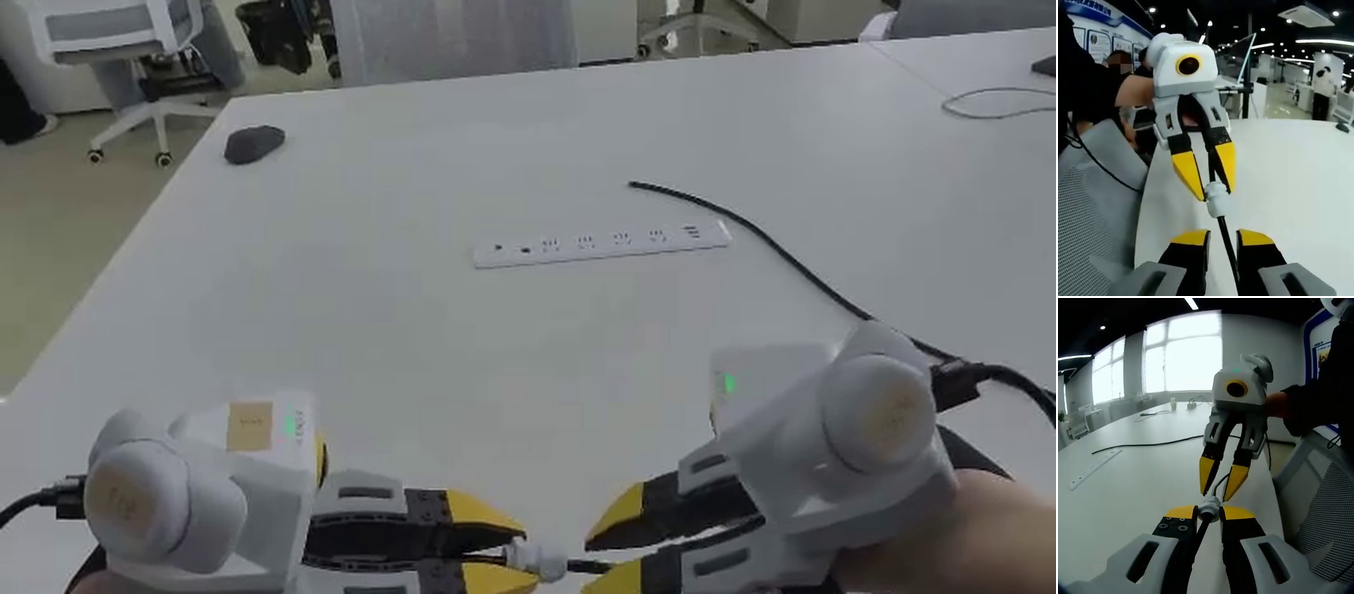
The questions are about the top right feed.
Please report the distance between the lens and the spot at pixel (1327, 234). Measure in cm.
That's 15.8 cm.
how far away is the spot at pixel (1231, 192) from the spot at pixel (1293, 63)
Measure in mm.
Roughly 6150 mm in a straight line.
